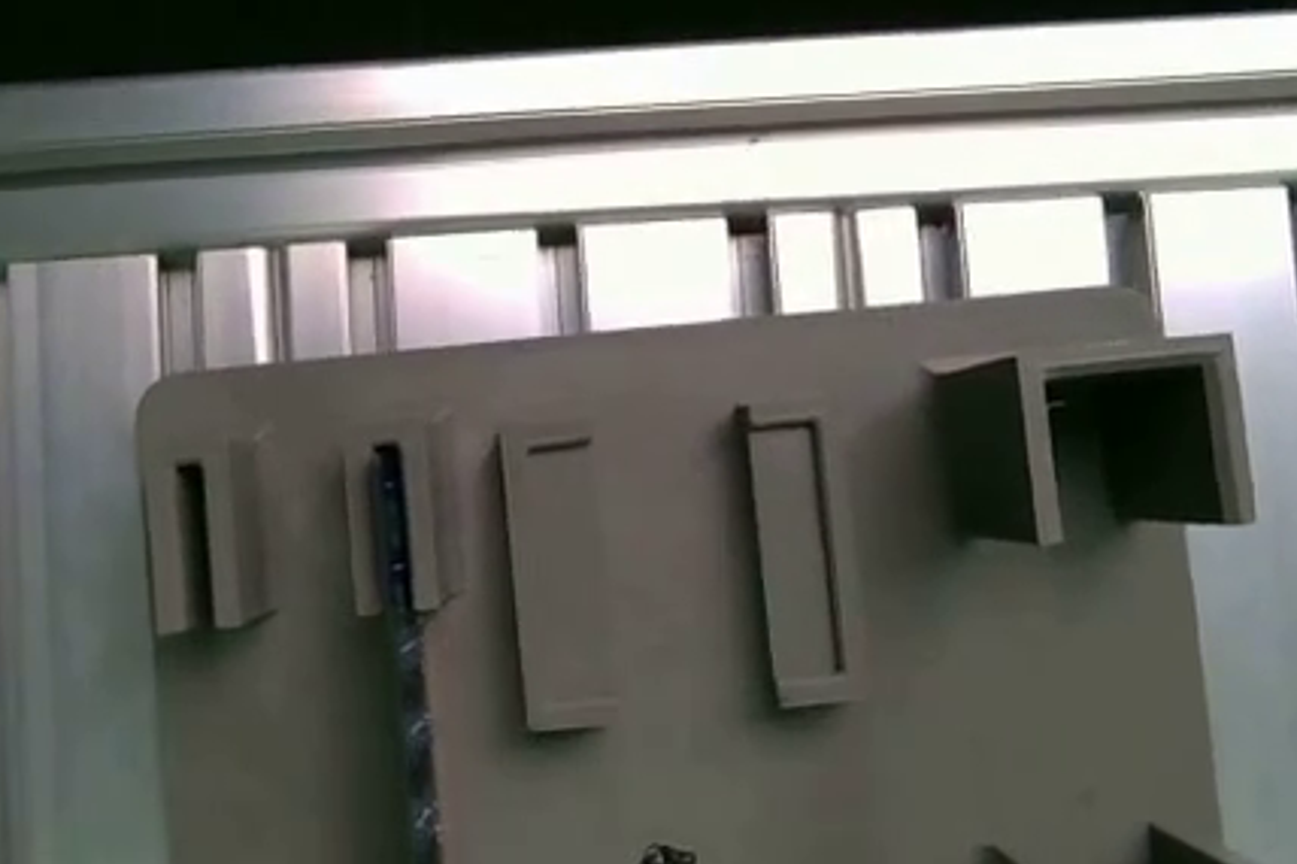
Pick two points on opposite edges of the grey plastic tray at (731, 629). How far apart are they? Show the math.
Real size ~ 20.6 cm
Opposite edges: (166, 782), (1202, 692)
Size in pixels = sqrt((1202 - 166)**2 + (782 - 692)**2) = 1040 px
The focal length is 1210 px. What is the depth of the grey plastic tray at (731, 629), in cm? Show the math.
Depth = focal length * real size / size in pixels = 1210 * 20.6 / 1040 = 24.0 cm
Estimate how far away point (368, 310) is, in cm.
24.8
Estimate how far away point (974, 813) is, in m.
0.236
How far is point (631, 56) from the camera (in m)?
0.248
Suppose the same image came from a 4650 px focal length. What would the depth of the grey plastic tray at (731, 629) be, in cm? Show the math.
Depth = focal length * real size / size in pixels = 4650 * 20.6 / 1040 = 92.1 cm
